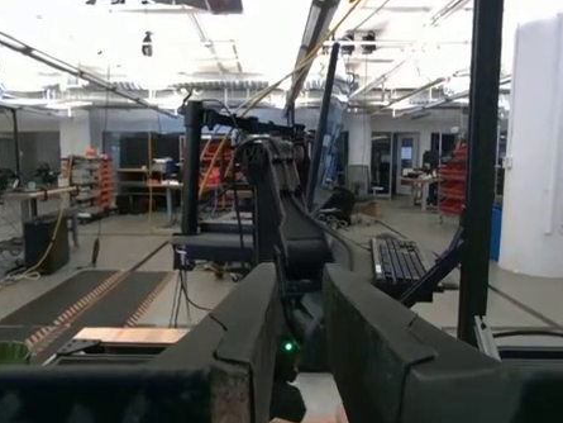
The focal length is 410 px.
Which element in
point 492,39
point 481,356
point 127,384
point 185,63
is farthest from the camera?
point 185,63

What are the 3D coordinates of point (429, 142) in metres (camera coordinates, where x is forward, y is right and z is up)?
(6.086, 2.158, 1.011)

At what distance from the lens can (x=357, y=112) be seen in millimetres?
5919

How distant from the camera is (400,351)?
6.3 centimetres

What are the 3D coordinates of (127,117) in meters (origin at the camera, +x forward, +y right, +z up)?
(5.869, -2.259, 1.379)

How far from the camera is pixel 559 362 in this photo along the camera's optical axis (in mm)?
1087

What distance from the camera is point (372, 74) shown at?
225.63 inches

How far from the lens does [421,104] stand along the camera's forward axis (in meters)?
5.86

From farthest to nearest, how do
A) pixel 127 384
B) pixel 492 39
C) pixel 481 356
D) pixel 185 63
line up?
pixel 185 63 → pixel 492 39 → pixel 481 356 → pixel 127 384

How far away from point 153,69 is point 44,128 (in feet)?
5.83

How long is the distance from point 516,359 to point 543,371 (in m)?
1.27

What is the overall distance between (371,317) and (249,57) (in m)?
5.89

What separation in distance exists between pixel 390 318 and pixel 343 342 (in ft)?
0.05

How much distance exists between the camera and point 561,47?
12.388ft

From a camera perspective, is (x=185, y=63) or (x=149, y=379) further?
(x=185, y=63)

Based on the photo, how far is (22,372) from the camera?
3.5 cm

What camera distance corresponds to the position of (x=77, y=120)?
18.792 ft

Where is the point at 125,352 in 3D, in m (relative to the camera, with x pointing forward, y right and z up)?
(0.981, -0.381, -0.344)

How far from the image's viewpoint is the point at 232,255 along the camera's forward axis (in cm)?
134.6

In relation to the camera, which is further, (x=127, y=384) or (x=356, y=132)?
(x=356, y=132)

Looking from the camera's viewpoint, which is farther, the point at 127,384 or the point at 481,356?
the point at 481,356

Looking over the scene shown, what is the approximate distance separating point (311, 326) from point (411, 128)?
19.588 ft

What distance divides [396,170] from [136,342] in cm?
555.2
